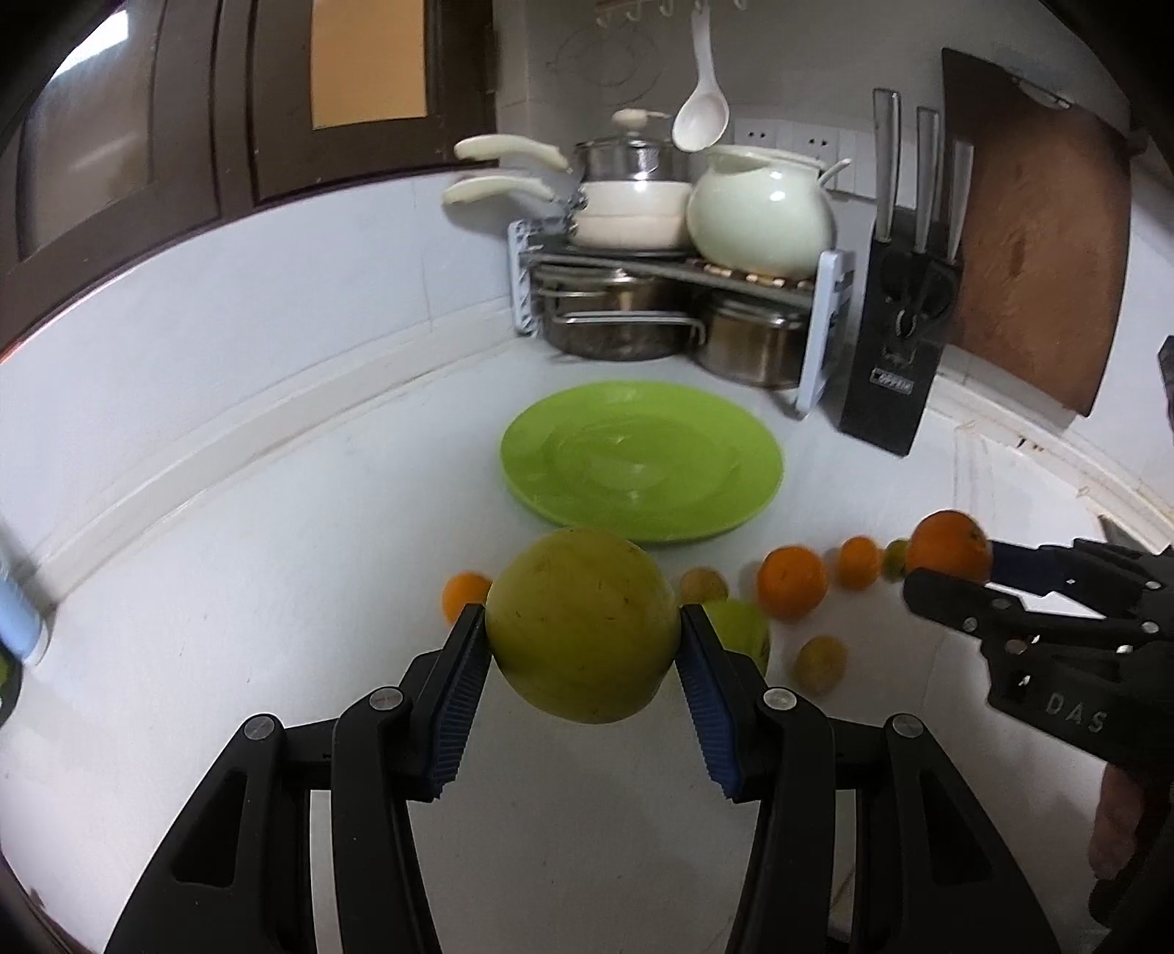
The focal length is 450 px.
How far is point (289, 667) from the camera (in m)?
0.209
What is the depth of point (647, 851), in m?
0.142
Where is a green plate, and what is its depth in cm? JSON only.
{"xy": [650, 461], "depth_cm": 35.0}
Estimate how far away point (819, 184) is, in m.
0.303
